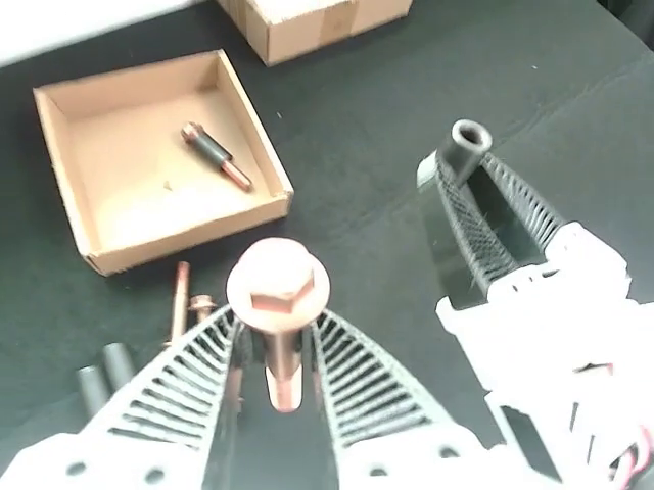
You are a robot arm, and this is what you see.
What's the camera's distance to the surface at [287, 319]? A rough figure will do. Use a full sentence. Answer: The z-distance from the camera to the surface at [287, 319] is 10cm.
Give an estimate of the distance between the copper bolt @ [277, 288] and the cardboard box @ [62, 153]. A rough figure will do. Use a full sentence. Answer: The straight-line distance between the copper bolt @ [277, 288] and the cardboard box @ [62, 153] is 34cm.
Please tell me the depth of the copper bolt @ [277, 288] as seen from the camera. A rough figure will do. Use a full sentence. Answer: In camera coordinates, the copper bolt @ [277, 288] has a depth of 10cm.
Compare the surface at [651, 288] with the cardboard box @ [62, 153]: which one is closer to the camera? Use a full sentence. Answer: Of the cardboard box @ [62, 153] and the surface at [651, 288], the one nearer the lens is the cardboard box @ [62, 153].
